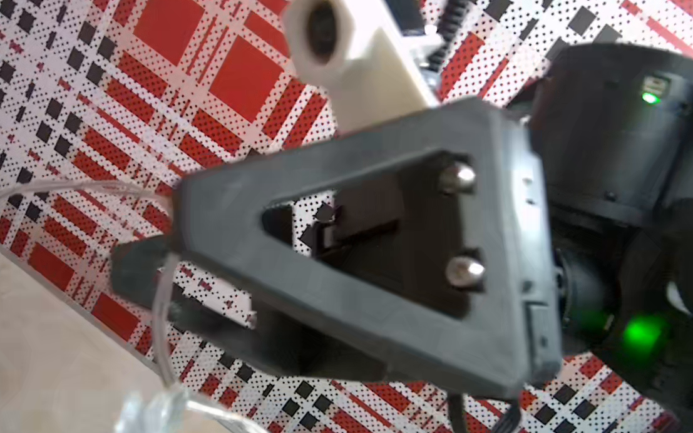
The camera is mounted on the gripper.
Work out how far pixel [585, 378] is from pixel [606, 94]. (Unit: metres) 0.468 metres
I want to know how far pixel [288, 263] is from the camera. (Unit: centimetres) 7.8 centimetres
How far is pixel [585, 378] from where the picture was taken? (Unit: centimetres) 54.9 centimetres
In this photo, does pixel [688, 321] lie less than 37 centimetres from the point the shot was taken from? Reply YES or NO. YES
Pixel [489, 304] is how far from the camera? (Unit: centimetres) 9.4 centimetres
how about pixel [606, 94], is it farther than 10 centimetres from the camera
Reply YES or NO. YES
